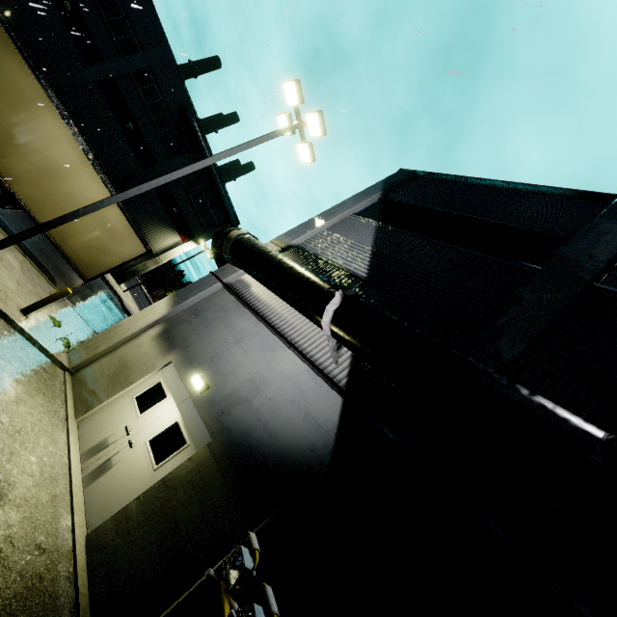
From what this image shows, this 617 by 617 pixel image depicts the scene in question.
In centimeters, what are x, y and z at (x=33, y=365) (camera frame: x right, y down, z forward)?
(-657, 137, 736)

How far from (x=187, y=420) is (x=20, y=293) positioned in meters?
6.59

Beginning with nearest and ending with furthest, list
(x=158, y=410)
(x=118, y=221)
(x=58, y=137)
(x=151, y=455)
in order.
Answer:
(x=151, y=455), (x=158, y=410), (x=58, y=137), (x=118, y=221)

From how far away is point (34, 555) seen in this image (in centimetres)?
430

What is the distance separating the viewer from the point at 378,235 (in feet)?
35.3

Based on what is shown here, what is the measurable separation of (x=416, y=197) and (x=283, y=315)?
25.7 ft

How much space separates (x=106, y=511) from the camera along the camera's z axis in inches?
223

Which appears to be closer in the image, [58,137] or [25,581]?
[25,581]

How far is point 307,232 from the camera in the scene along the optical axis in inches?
461

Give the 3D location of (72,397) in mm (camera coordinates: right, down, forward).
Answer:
(-6160, 2331, 8062)

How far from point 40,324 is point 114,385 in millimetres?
3037

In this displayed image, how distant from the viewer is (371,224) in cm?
1152

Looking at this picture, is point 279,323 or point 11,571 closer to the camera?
point 11,571

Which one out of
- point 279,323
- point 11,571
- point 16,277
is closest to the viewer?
point 11,571

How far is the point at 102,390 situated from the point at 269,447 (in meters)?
5.13

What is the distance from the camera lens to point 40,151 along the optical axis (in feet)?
33.2

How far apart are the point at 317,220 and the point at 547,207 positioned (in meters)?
7.62

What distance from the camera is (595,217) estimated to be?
8.78 meters

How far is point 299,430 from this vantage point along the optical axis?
5910 mm

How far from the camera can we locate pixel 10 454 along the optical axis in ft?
16.5

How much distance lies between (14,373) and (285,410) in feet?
18.9

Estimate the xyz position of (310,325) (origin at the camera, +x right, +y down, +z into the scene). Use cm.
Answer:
(6, 44, 807)
